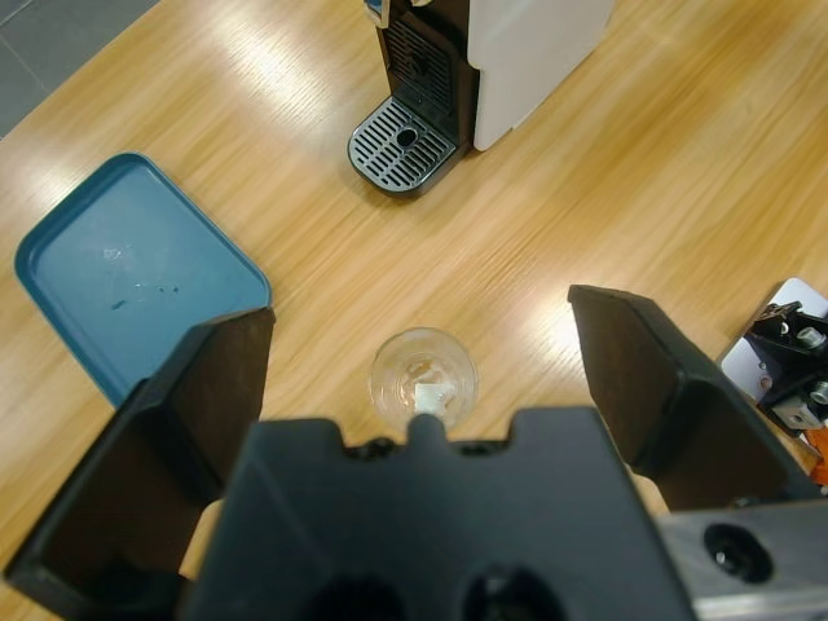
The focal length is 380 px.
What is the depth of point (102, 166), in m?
0.377
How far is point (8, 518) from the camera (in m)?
0.325
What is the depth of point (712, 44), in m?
0.376
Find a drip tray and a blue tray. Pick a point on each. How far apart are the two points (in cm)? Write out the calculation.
Drip tray: at (395, 149), depth ≈ 34.5 cm
Blue tray: at (124, 265), depth ≈ 36.6 cm
Difference across the image ≈ 27.9 cm
Depth difference = 36.6 - 34.5 = 2.1 cm
Total distance = √(difference across the image² + depth difference²) = √(27.9² + 2.1²) = 28.0 cm
